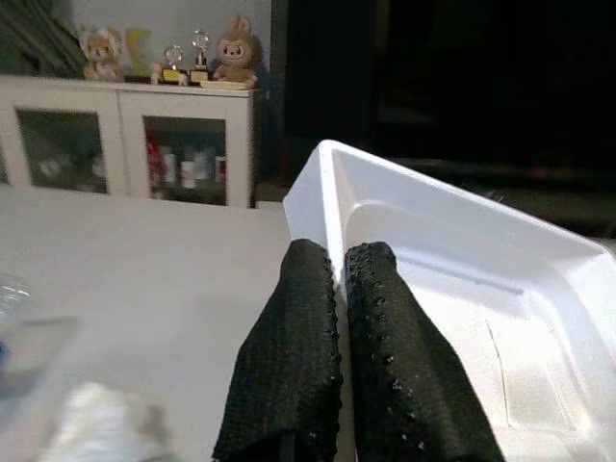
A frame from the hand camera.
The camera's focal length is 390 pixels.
Question: Camera distance of the spot at (494,279), in m? Reply in plain English.
Answer: The spot at (494,279) sits about 0.182 meters away.

Question: quick check: the spot at (230,130) or the spot at (497,328) closer to cam? Reply in plain English.
Answer: The nearer one is the spot at (497,328).

Question: Which is farther from the spot the photo was taken from, the spot at (600,435) or the spot at (170,167)? Reply in plain English.
Answer: The spot at (170,167) is further away.

Question: Distance of the spot at (126,61) from the lens, in m? Reply in plain English.
Answer: The camera is 1.150 meters from the spot at (126,61).

Question: Could you estimate how far the spot at (192,152) is from the camera, in m? Reply in plain English.
Answer: The depth is 1.109 meters.

